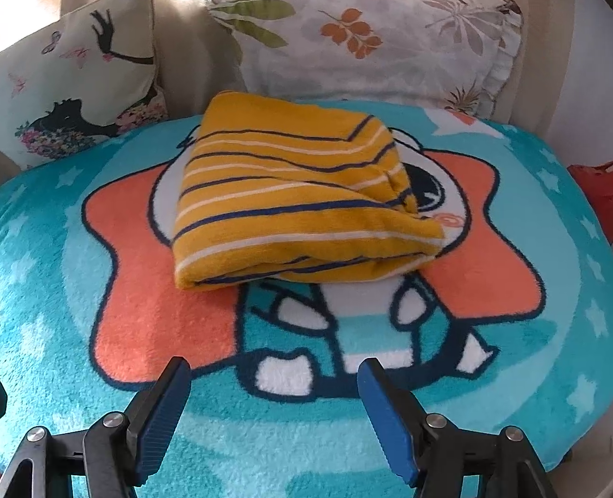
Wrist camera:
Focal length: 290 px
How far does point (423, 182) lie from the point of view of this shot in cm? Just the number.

30.5

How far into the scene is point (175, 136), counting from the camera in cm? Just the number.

35.8

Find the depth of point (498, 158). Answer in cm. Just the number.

35.1

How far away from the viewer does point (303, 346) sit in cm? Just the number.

19.6

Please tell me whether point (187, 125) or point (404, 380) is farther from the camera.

point (187, 125)

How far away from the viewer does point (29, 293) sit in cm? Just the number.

20.7

